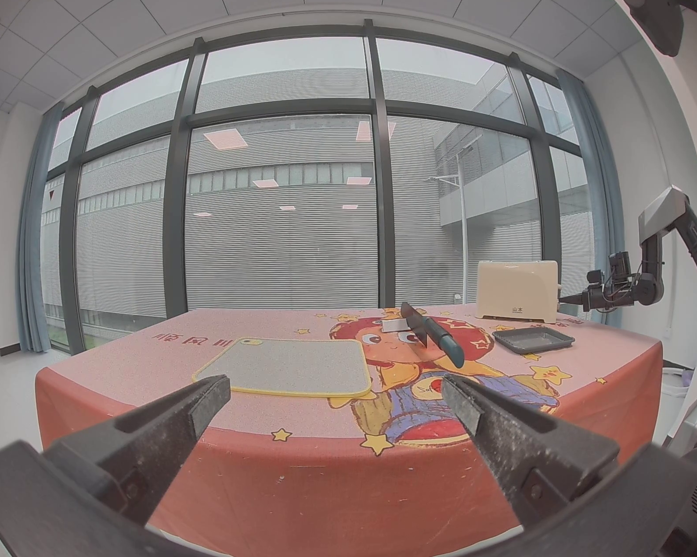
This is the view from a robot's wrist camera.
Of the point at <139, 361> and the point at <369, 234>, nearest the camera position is the point at <139, 361>.
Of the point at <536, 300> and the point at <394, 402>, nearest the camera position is the point at <394, 402>.
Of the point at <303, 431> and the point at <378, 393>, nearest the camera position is the point at <303, 431>.
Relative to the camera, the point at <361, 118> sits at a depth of fifty-seven inches.
